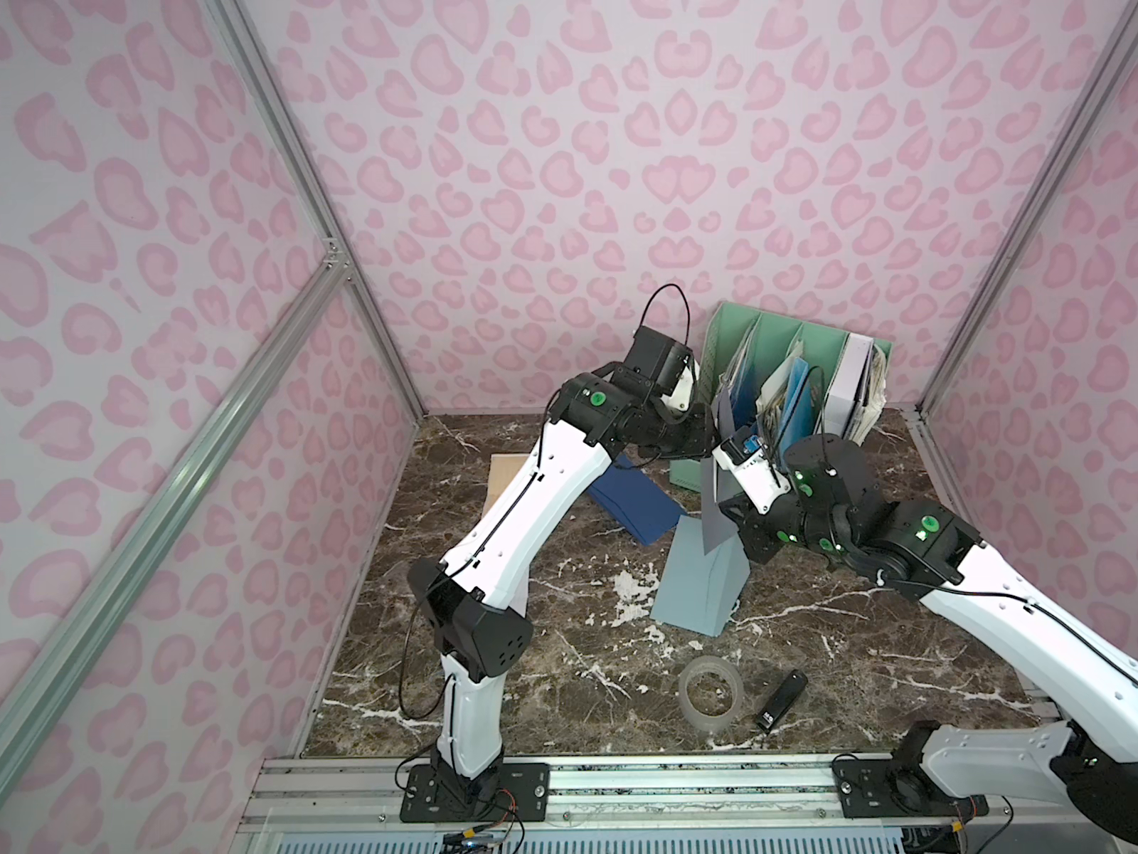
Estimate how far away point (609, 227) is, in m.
0.952
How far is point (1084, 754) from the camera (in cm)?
46.2
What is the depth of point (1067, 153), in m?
0.822
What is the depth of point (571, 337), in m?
1.128
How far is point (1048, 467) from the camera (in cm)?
91.8
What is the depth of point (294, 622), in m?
0.867
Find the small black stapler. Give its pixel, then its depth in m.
(784, 697), 0.809 m
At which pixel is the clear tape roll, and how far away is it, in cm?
(711, 689), 84.5 cm
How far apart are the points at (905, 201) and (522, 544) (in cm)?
87.5
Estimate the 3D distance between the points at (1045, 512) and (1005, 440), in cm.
16.2
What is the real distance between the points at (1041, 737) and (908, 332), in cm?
82.4
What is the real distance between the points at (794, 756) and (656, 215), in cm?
90.2
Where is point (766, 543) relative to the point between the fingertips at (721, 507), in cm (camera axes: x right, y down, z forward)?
3.8, 3.1, -9.1
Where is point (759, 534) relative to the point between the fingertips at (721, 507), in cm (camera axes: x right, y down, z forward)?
2.8, 2.0, -9.8
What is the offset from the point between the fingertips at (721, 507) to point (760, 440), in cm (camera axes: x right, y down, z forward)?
2.2, -8.5, -13.2
